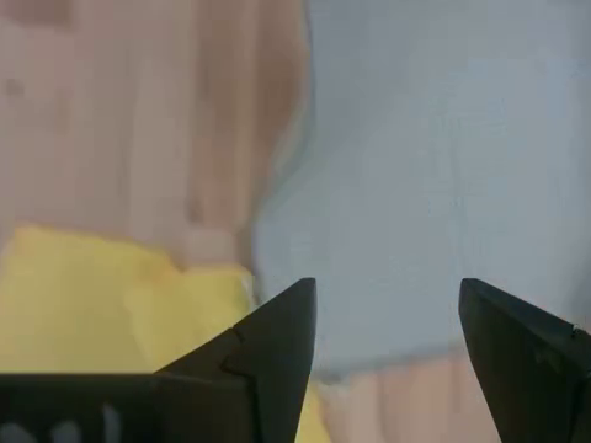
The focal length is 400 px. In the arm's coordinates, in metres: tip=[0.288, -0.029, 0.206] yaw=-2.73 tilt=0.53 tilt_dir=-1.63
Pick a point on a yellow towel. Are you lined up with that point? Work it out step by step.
Yellow towel: at (96, 309)
Going straight down, the gripper lands at: (292, 274)
Gap right in the picture ≈ -0.140 m
Gap up in the picture ≈ -0.025 m
Picture right, in the arm's axes = (cos(yaw), sin(yaw)) = (cos(-2.73), sin(-2.73)) = (-0.916, -0.400)
Picture up, in the arm's axes = (-sin(yaw), cos(yaw)) = (0.400, -0.916)
Move = gap right × picture right + gap up × picture up = -0.140 × (-0.916, -0.400) + (-0.025) × (0.400, -0.916) = (0.118, 0.079) m
New position = tip + move = (0.288, -0.029) + (0.118, 0.079) = (0.406, 0.050) m
Distance to move = √(0.118² + 0.079²) = 0.142 m
Lined up (within 0.02 m)? 0.142 ≥ 0.02, so no
